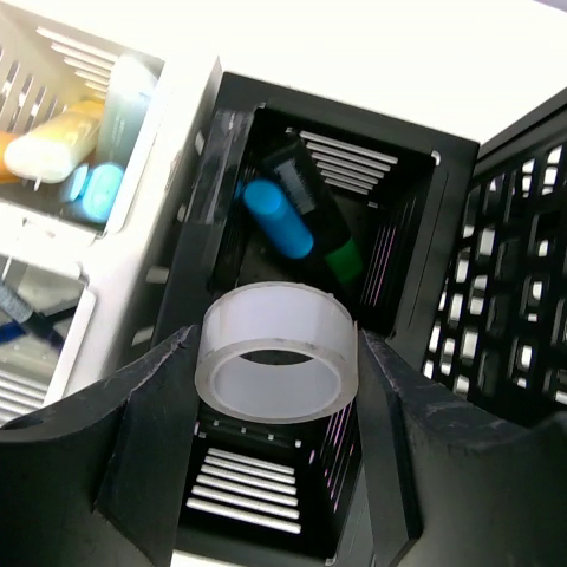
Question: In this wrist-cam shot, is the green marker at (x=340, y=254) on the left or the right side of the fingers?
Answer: right

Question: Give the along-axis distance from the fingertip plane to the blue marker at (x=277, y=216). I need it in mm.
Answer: Roughly 65 millimetres ahead of the tips.

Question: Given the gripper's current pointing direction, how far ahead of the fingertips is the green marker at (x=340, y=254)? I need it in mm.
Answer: The green marker at (x=340, y=254) is 84 millimetres ahead.

